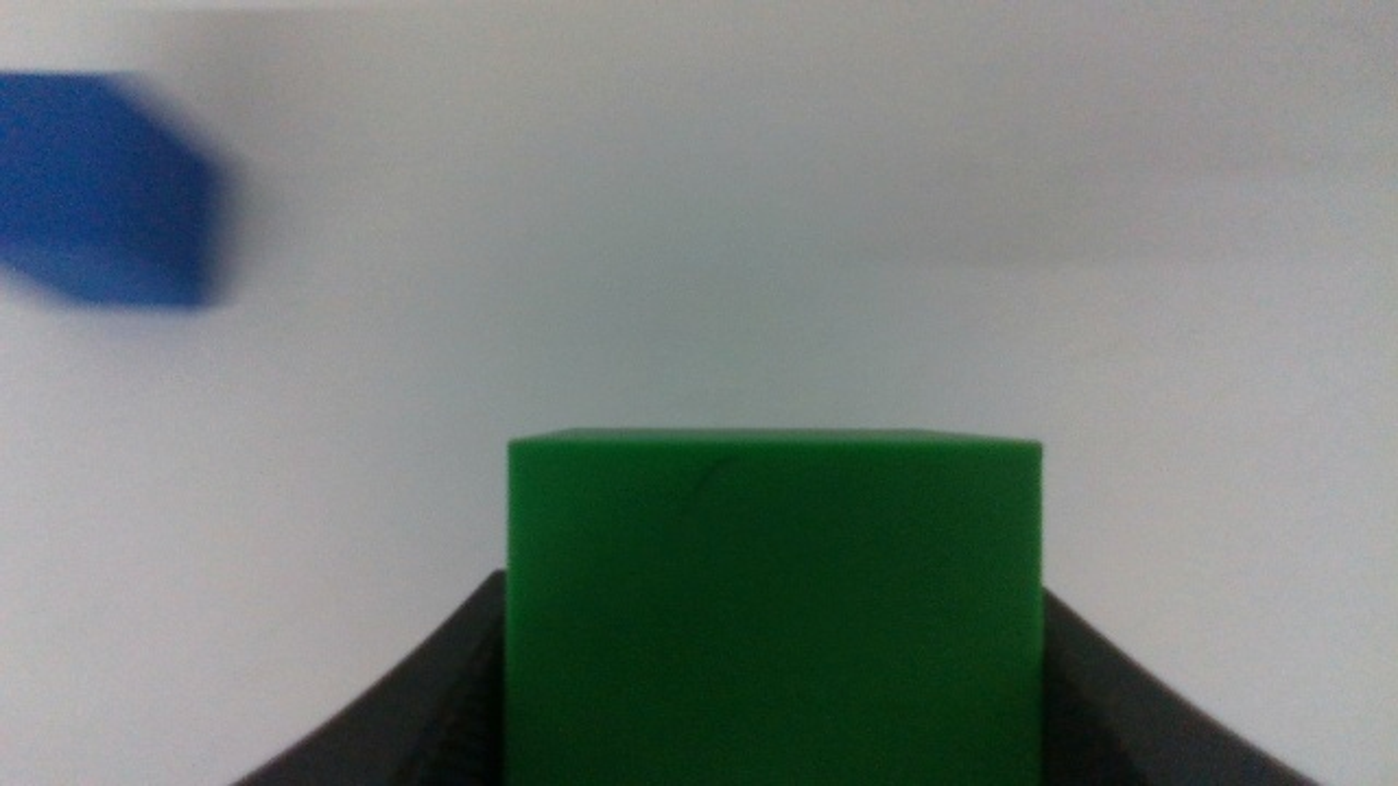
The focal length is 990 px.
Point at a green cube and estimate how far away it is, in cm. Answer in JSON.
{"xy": [774, 597], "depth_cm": 9.9}
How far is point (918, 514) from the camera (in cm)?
10.1
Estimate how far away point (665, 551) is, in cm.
9.9
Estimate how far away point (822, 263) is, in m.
0.285
